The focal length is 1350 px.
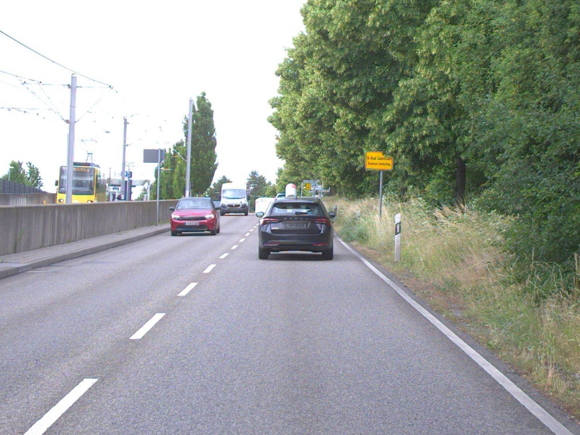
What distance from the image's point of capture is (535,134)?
16.3m

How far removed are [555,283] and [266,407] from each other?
6596mm

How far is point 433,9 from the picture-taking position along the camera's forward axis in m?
22.6

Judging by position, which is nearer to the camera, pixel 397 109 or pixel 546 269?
pixel 546 269

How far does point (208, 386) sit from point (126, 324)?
5.34 metres

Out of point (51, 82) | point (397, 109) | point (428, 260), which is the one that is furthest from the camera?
point (51, 82)

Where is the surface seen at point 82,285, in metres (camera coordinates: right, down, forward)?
(-3.45, 1.12, 22.58)

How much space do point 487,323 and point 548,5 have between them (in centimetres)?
423

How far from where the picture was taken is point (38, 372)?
11.7 meters

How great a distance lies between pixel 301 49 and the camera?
6898cm

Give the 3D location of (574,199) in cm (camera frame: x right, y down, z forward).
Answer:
(331, -21, 1569)

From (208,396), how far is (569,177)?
28.5ft

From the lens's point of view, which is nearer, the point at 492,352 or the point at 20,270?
the point at 492,352

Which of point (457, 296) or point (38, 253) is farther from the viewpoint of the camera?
point (38, 253)

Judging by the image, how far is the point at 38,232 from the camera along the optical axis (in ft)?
102

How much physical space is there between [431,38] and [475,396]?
11.4m

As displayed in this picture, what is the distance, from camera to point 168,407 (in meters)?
9.82

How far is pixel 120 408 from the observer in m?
9.73

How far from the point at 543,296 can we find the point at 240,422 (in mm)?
6754

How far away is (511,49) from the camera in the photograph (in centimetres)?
1925

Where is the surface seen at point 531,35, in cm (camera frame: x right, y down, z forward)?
(332, -248, 1854)

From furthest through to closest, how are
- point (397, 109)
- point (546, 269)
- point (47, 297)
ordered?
point (397, 109)
point (47, 297)
point (546, 269)

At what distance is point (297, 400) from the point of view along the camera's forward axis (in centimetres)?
1017
